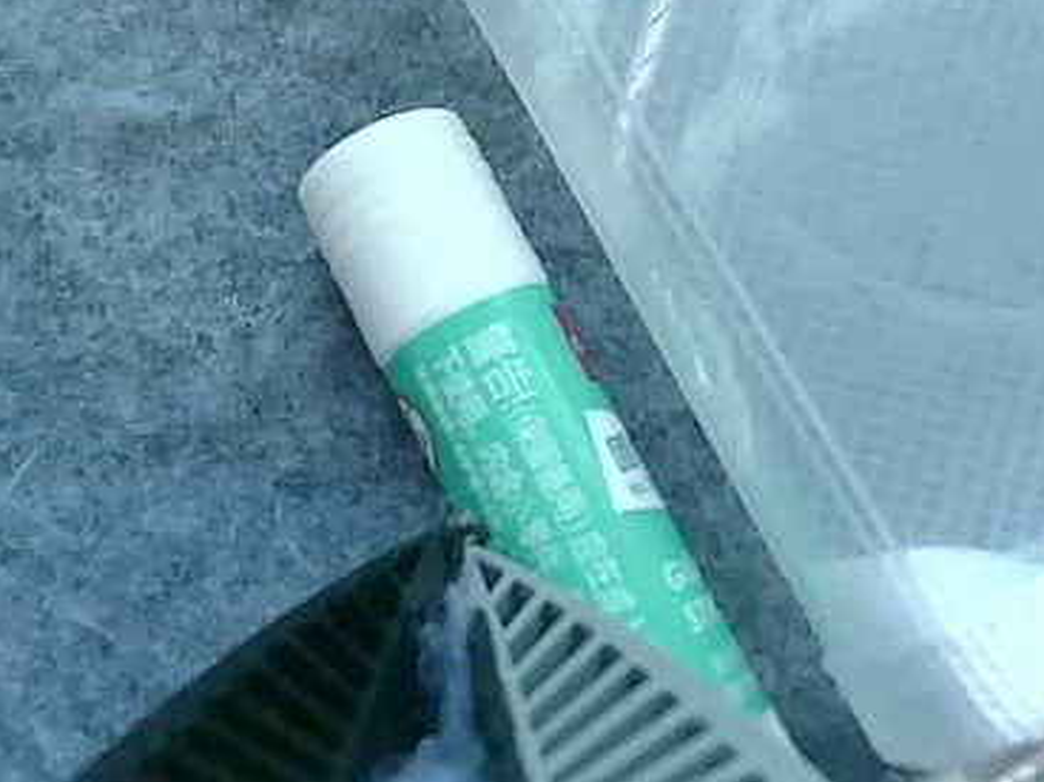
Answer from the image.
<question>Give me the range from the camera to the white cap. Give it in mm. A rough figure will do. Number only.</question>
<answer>133</answer>
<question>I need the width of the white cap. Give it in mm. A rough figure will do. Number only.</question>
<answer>20</answer>
